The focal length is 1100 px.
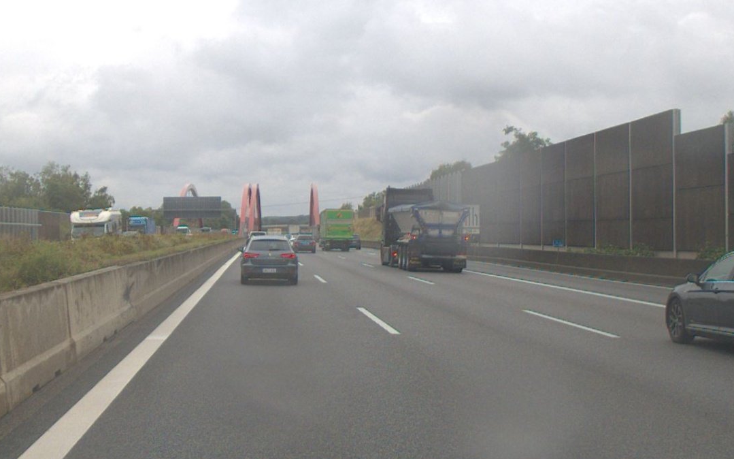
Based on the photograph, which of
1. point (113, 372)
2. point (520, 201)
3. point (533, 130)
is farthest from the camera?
point (533, 130)

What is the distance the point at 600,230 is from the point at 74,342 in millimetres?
42934

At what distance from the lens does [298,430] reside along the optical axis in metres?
8.68

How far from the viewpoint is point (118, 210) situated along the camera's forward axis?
216 feet

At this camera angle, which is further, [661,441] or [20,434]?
[661,441]

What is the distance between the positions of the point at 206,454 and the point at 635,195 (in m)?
42.4

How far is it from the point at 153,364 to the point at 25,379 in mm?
3090

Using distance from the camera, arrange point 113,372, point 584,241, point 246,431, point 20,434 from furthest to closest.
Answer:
point 584,241
point 113,372
point 246,431
point 20,434

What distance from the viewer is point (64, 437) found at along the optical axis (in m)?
8.08

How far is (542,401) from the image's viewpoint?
1048cm

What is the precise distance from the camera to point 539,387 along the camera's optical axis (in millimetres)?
11349

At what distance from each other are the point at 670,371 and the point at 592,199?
1638 inches

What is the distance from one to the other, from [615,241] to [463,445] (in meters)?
43.7

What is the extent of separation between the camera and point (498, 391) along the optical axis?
436 inches

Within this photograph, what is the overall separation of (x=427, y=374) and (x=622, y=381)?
2.07 metres

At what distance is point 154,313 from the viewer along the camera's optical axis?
20399mm

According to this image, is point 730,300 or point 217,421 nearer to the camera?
point 217,421

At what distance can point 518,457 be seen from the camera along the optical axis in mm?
7772

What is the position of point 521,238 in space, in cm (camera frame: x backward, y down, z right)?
(-6861, 53, 945)

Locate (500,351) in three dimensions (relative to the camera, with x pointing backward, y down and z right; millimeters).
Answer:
(-14990, 1560, 1786)

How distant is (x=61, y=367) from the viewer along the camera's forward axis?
11.2 m

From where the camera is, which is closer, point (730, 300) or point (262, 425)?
point (262, 425)

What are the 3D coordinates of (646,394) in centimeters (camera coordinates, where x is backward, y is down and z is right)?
(-1114, 155, 276)
